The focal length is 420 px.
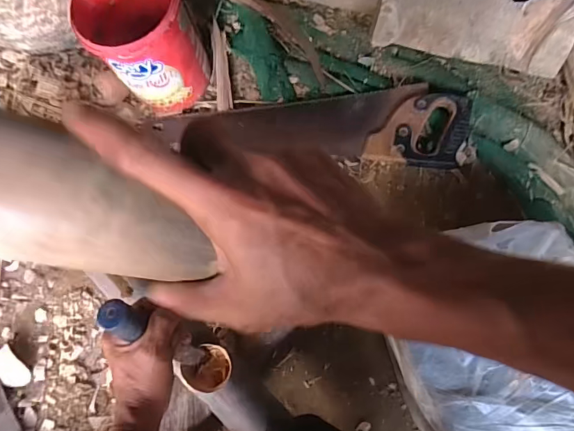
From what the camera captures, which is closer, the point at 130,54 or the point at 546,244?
the point at 546,244

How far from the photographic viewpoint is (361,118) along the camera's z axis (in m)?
0.656

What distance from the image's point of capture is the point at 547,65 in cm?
62.5

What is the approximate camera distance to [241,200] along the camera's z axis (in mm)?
178

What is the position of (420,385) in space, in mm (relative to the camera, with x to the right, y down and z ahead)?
(162, 206, 483)

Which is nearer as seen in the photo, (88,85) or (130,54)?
(130,54)

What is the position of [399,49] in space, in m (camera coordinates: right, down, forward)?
(0.181, -0.262, 0.688)

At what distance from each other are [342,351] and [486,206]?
0.313 metres

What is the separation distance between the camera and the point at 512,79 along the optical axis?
26.49 inches

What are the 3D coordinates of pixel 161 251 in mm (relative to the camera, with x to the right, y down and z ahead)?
(-60, 18, 202)

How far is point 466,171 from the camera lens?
647mm

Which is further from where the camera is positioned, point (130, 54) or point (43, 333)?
point (43, 333)

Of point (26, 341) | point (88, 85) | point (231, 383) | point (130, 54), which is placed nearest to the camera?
point (231, 383)

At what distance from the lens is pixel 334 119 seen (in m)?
0.661

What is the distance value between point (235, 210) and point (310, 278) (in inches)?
1.74

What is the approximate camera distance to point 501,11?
623mm

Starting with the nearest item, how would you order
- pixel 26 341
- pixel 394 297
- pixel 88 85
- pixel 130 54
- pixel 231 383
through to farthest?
pixel 394 297 < pixel 231 383 < pixel 130 54 < pixel 26 341 < pixel 88 85

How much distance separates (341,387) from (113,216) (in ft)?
1.594

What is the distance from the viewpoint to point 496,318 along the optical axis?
0.173 metres

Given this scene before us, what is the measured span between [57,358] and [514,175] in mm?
737

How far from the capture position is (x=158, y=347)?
362 mm

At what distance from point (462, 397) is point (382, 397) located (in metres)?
0.138

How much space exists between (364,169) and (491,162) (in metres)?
0.195
